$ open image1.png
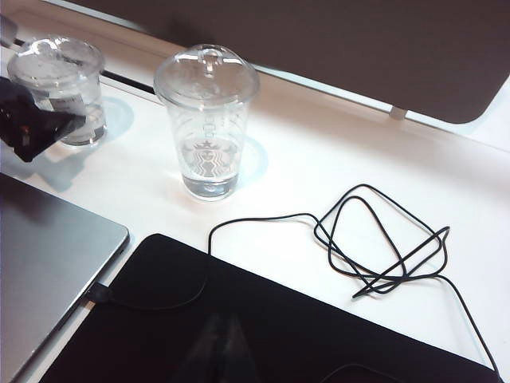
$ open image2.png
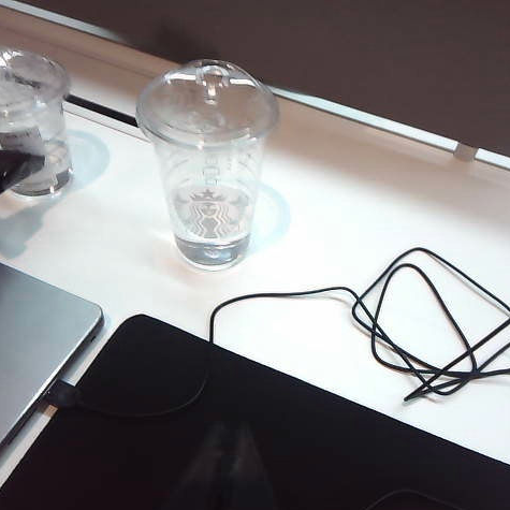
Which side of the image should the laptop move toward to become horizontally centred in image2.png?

Right

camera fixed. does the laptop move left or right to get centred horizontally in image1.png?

Right

